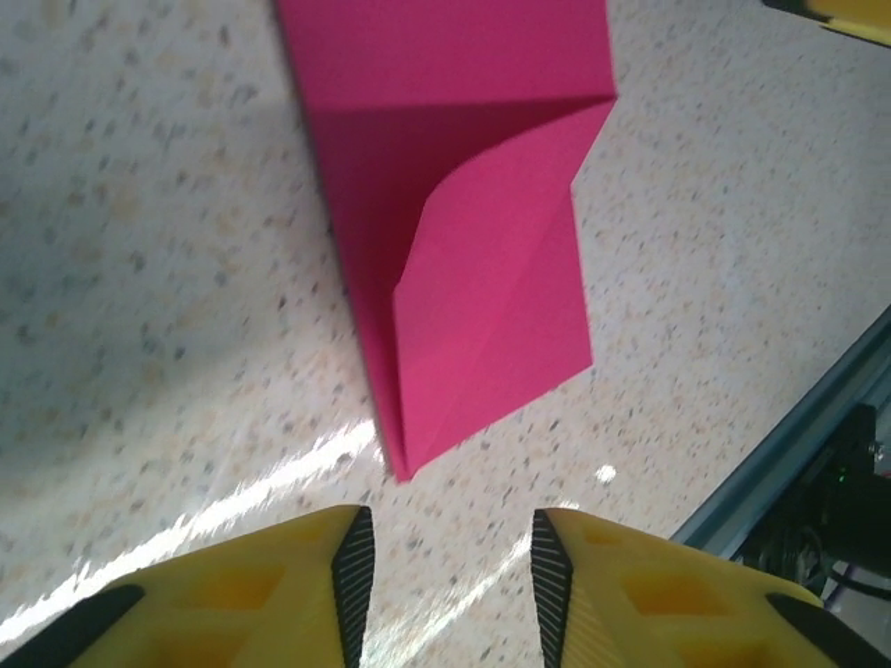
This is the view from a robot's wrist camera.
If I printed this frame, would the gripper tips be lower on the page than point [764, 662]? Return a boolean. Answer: false
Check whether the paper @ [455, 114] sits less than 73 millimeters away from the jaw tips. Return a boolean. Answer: false
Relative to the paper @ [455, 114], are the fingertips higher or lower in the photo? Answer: lower
